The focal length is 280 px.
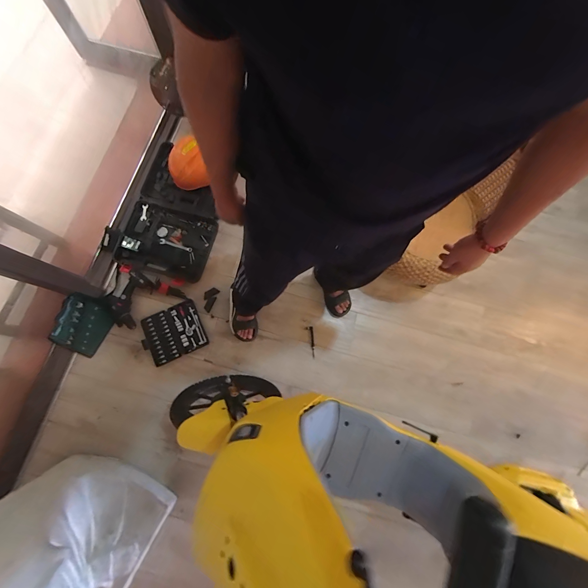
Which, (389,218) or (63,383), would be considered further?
(63,383)

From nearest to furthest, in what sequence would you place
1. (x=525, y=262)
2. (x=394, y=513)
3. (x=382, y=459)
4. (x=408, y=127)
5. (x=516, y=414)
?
(x=408, y=127) → (x=382, y=459) → (x=394, y=513) → (x=516, y=414) → (x=525, y=262)

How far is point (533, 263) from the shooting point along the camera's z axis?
1382 mm

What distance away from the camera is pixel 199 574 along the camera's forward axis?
1005 millimetres

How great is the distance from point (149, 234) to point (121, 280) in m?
0.25

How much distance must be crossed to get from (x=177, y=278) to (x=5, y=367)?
0.77m

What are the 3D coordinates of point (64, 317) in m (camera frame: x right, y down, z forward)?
(-0.974, 0.101, 1.197)

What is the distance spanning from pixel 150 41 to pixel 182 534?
204.4cm

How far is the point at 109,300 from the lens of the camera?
1295 millimetres

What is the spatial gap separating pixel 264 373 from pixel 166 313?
519mm

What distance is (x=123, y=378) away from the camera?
3.990 ft

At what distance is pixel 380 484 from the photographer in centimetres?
90.5

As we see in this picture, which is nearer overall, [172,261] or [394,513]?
[394,513]

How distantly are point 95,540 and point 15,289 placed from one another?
3.373 ft

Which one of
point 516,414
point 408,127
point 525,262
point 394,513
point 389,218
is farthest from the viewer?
point 525,262

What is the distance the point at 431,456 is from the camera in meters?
0.90

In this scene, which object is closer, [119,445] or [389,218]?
[389,218]

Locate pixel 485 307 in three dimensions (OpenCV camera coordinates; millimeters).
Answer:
(922, 65, 1358)

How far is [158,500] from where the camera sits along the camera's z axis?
1.04 meters

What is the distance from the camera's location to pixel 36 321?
1.29 metres

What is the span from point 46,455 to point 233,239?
1.12 m

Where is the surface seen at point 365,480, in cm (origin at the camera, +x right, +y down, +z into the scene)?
(23.0, 60.1, 91.1)

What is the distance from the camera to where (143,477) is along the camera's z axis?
1.06 meters
